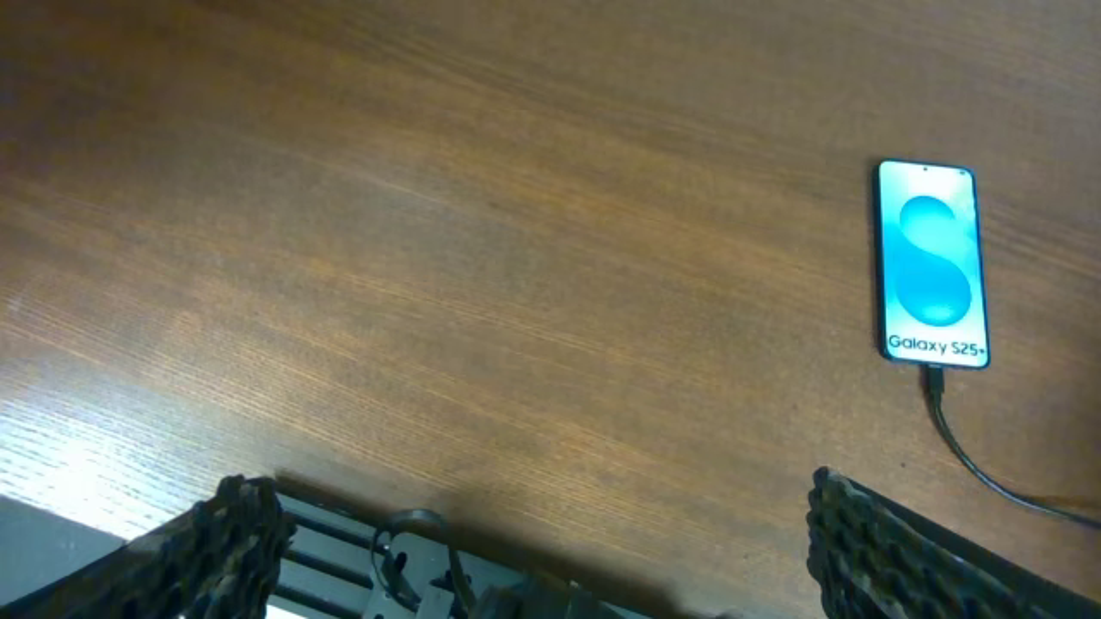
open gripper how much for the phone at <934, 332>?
7.7 cm
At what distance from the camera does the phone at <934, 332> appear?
39.7 cm
